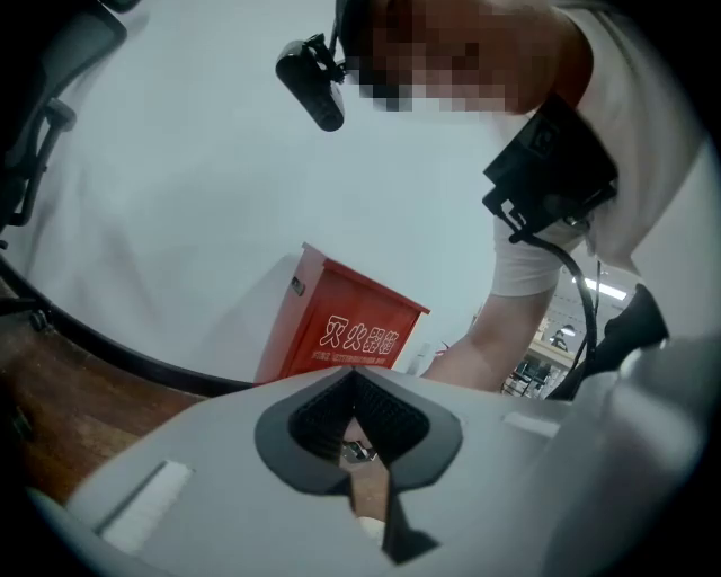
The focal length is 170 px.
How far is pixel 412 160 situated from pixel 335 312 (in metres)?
0.590

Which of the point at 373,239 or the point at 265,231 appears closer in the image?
the point at 265,231

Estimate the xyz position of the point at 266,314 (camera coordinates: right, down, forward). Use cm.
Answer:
(-23.8, 6.8, 39.1)

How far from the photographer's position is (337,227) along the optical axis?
1.450ft

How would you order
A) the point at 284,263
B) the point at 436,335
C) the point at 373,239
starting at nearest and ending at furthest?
the point at 284,263
the point at 373,239
the point at 436,335

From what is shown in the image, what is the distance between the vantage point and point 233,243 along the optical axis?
0.321 metres

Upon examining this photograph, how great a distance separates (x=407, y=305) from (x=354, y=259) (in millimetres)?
218

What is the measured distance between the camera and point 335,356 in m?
0.303

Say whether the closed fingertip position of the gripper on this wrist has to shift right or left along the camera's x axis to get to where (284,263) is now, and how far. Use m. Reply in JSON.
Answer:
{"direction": "left", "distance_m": 0.193}

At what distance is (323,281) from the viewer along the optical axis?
0.253 metres

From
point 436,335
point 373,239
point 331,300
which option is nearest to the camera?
point 331,300

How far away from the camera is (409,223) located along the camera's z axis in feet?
1.876

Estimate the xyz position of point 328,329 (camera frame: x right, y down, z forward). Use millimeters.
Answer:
(-56, 71, 280)

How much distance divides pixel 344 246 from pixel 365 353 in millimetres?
289

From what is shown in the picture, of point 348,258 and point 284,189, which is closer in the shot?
point 284,189

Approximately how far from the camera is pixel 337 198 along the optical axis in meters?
0.421

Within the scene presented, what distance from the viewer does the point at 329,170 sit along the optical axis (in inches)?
15.23

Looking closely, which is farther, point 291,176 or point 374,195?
point 374,195

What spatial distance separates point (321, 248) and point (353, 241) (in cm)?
9.7

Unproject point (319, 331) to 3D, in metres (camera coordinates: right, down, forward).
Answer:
(-0.070, 0.073, 0.273)

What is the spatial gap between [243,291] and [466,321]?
1.222 meters

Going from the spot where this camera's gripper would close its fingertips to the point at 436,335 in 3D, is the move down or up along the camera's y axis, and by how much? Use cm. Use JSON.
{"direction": "down", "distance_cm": 20.5}

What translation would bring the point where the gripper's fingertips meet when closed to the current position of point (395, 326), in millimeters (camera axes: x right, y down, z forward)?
(68, 31, 254)

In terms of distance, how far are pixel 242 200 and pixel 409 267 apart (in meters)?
0.559

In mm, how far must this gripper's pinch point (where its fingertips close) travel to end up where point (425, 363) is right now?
876

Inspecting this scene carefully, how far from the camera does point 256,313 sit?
1.240 ft

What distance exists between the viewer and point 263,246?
1.164 feet
